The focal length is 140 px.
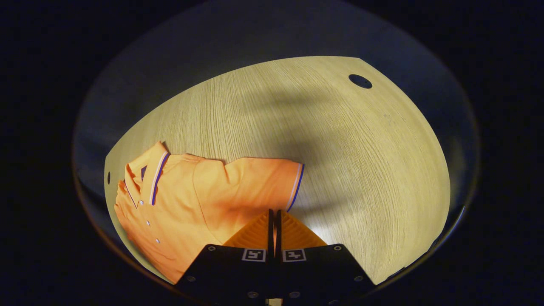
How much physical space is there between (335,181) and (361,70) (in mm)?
307

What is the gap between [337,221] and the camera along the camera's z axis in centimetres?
13.1

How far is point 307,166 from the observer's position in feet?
0.518

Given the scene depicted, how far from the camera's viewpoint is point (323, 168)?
0.154 metres

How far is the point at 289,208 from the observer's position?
14.3 centimetres

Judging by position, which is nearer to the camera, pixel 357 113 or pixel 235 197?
pixel 235 197

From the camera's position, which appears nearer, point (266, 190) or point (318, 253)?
point (318, 253)

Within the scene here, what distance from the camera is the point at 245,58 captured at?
22.0cm

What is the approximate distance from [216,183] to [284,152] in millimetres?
94

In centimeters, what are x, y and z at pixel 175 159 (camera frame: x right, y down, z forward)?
(-15.5, 0.5, 17.8)

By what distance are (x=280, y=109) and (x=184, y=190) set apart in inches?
7.46

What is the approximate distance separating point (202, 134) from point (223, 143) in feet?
0.148

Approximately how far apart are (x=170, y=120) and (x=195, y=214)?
212mm

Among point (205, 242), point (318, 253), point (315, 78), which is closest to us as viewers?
point (318, 253)

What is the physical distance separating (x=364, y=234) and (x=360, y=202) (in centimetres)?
5.3

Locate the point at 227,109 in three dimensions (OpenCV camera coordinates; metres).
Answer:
(-0.073, -0.086, 0.199)

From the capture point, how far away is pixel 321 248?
65 millimetres

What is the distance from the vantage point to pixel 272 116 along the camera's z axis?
18.5 cm

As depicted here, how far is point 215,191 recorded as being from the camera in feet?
0.503

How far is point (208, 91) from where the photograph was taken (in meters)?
0.224

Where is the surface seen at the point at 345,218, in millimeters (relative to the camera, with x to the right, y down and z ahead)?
(86, 84, 130)

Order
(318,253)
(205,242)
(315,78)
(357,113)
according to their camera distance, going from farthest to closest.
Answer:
(315,78)
(357,113)
(205,242)
(318,253)

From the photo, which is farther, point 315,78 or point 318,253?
point 315,78
